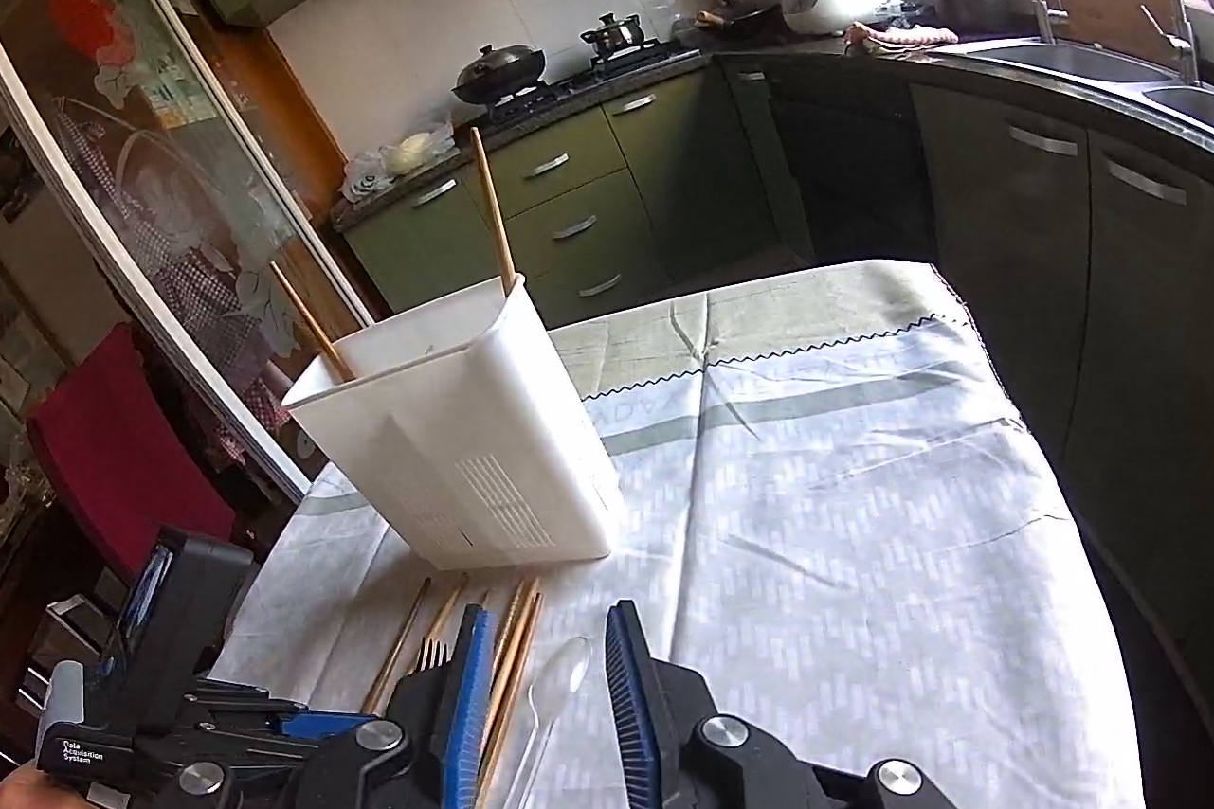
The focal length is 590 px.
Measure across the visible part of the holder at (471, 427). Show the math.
True size ≈ 16.2 cm
Edges: (392, 317), (512, 565)
Size in pixels = √((512 − 392)² + (565 − 317)²) = 276 px
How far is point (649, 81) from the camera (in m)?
1.365
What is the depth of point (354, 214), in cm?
157.2
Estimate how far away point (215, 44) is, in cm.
120.6
